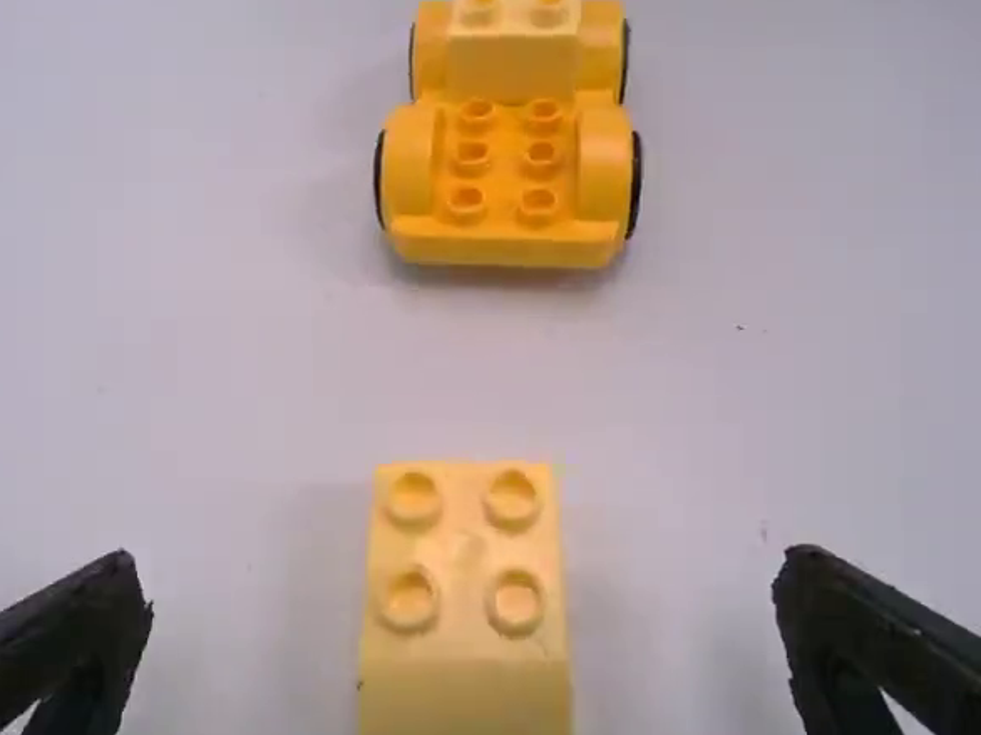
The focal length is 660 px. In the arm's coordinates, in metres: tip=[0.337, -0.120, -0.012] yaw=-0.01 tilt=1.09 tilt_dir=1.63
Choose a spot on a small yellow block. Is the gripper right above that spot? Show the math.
Small yellow block: at (462, 678)
Going straight down, the gripper lands at: (467, 597)
Gap right in the image ≈ -0.001 m
Gap up in the image ≈ -0.012 m
Image right, in the arm's axes = (cos(yaw), sin(yaw)) = (cos(-0.01), sin(-0.01)) = (1.000, -0.010)
Image up, in the arm's axes = (-sin(yaw), cos(yaw)) = (0.010, 1.000)
Move = gap right × image right + gap up × image up = -0.001 × (1.000, -0.010) + (-0.012) × (0.010, 1.000) = (-0.001, -0.012) m
New position = tip + move = (0.337, -0.120) + (-0.001, -0.012) = (0.336, -0.132) m
Distance to move = √((-0.001)² + (-0.012)²) = 0.012 m
Lined up (within 0.02 m)? 0.012 < 0.02, so yes
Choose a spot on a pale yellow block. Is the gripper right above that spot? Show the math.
Pale yellow block: at (513, 42)
Going straight down, the gripper lands at: (467, 597)
Gap right in the image ≈ 0.015 m
Gap up in the image ≈ 0.124 m
Image right, in the arm's axes = (cos(yaw), sin(yaw)) = (cos(-0.01), sin(-0.01)) = (1.000, -0.010)
Image up, in the arm's axes = (-sin(yaw), cos(yaw)) = (0.010, 1.000)
Move = gap right × image right + gap up × image up = 0.015 × (1.000, -0.010) + 0.124 × (0.010, 1.000) = (0.016, 0.124) m
New position = tip + move = (0.337, -0.120) + (0.016, 0.124) = (0.353, 0.004) m
Distance to move = √(0.016² + 0.124²) = 0.125 m
Lined up (within 0.02 m)? 0.125 ≥ 0.02, so no
